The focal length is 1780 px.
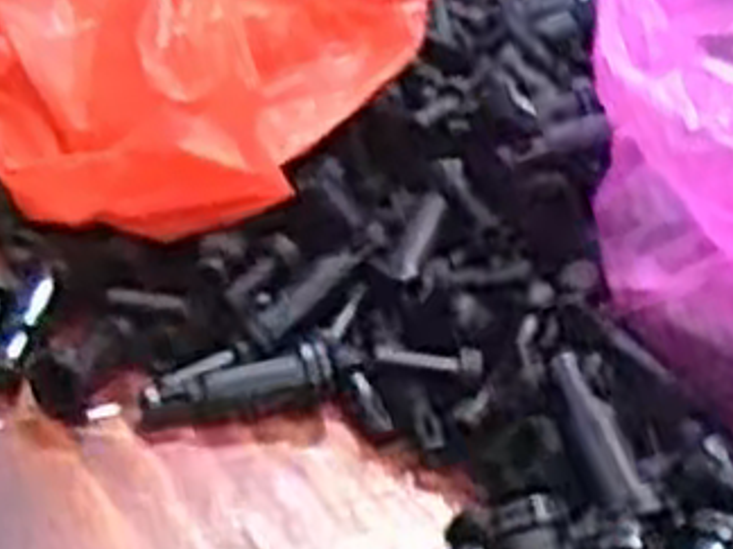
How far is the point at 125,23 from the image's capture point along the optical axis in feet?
2.196

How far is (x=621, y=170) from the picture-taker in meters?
0.663

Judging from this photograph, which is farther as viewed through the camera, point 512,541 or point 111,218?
point 111,218

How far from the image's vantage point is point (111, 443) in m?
0.602

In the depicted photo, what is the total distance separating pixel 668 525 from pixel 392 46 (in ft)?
0.805

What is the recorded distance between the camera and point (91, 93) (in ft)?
2.182

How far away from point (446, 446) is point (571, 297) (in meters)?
0.074

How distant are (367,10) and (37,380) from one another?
0.227 m

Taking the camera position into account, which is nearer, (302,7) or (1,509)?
(1,509)

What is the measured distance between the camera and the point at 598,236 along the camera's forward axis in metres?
0.647

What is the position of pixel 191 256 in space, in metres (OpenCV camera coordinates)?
(-0.064, -0.007, 0.646)

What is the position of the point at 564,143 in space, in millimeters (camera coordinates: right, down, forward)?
(75, -50, 683)

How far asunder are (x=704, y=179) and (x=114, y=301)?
21.4 centimetres

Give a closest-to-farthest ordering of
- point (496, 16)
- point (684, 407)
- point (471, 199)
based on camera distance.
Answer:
point (684, 407) < point (471, 199) < point (496, 16)

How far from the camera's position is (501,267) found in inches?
25.54

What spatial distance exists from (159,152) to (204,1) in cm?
7.2

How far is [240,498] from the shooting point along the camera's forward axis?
0.604 metres

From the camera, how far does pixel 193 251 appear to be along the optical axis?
647 mm

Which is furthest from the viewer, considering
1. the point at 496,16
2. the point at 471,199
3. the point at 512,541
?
the point at 496,16

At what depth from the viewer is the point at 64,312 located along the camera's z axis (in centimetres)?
64.7

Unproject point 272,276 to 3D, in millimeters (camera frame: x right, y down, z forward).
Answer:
(-34, 1, 650)

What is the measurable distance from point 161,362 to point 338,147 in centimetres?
11.2

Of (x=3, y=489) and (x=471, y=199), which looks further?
(x=471, y=199)
